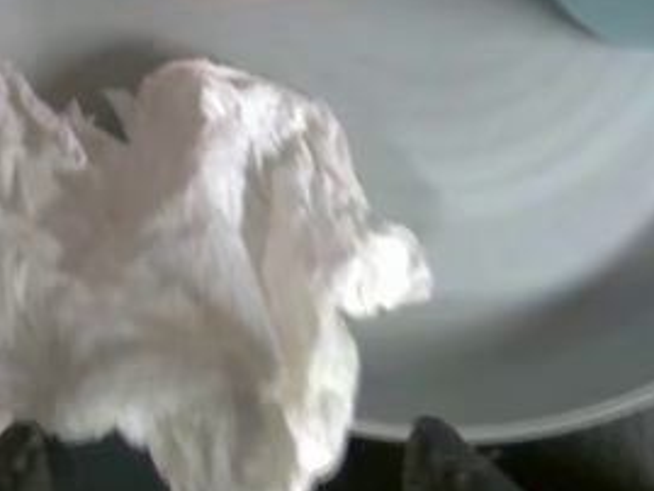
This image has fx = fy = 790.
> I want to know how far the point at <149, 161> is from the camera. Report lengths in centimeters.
10.8 cm
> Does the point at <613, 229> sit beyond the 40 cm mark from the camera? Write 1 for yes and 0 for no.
0
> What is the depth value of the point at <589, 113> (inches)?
6.4 in
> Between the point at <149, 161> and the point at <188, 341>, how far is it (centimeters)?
2.6 cm
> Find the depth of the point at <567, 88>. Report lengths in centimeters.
16.1 cm
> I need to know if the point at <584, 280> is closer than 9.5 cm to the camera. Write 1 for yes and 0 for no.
0
